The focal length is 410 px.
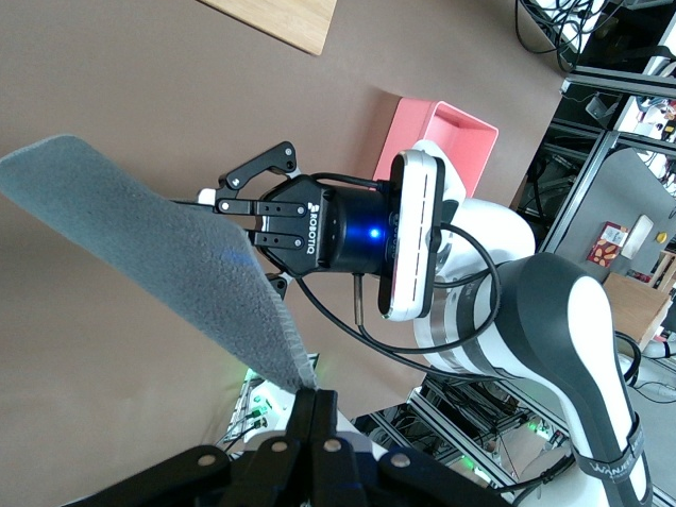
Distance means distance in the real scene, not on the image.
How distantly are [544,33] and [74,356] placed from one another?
128.5 centimetres

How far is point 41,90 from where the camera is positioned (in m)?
0.487

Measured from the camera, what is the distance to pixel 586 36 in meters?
1.191

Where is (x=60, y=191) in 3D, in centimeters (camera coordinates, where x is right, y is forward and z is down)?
(-13.4, 19.9, -3.0)

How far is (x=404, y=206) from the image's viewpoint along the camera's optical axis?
32.0 cm

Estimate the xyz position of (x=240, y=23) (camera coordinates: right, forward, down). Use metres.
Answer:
(-0.140, 0.593, -0.330)

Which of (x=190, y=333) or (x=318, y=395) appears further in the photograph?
(x=190, y=333)

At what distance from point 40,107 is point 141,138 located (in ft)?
0.386

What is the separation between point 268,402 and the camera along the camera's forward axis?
0.945 m

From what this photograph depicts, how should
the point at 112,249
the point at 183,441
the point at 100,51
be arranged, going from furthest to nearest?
1. the point at 183,441
2. the point at 100,51
3. the point at 112,249

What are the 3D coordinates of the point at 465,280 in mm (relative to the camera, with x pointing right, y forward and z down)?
(115, 370, 24)

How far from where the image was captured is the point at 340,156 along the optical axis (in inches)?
32.34

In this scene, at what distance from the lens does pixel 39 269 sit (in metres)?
0.567

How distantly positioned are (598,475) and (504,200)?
1079 mm

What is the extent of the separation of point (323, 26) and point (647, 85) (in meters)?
1.067

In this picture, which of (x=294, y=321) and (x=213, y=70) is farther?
(x=294, y=321)

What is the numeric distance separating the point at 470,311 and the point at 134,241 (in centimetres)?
28.5

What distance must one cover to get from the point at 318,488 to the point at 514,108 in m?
1.248

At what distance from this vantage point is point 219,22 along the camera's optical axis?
0.576 meters

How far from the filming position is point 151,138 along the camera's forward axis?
1.923ft

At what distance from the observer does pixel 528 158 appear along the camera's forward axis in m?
1.314

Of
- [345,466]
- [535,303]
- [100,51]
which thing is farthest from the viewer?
[100,51]
